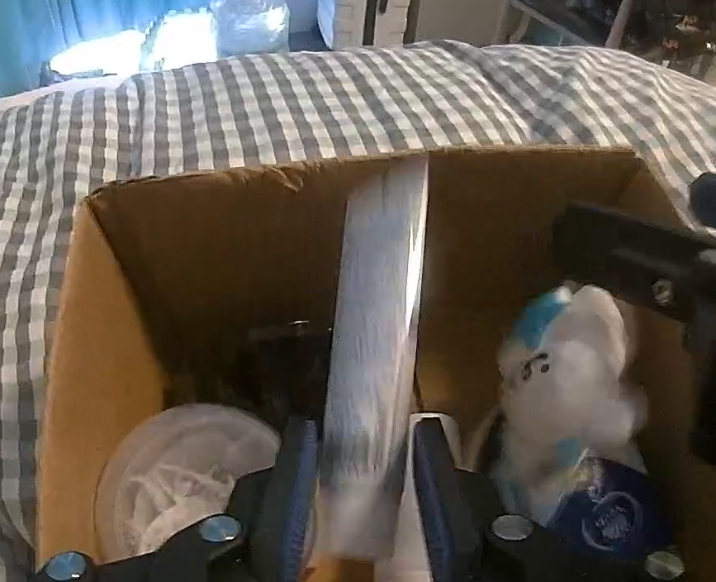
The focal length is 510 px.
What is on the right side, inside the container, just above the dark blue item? It is a white and light blue soft toy.
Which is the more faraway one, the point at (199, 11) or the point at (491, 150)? The point at (199, 11).
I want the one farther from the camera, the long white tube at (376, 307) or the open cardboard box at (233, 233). The open cardboard box.
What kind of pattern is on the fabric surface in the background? Grey and white checks
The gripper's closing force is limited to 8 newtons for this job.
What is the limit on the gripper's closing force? The closing force is limited to 8 newtons.
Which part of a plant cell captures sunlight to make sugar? The chloroplast captures sunlight to make sugar.
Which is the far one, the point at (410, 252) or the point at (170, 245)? The point at (170, 245).
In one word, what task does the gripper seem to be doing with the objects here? Packing
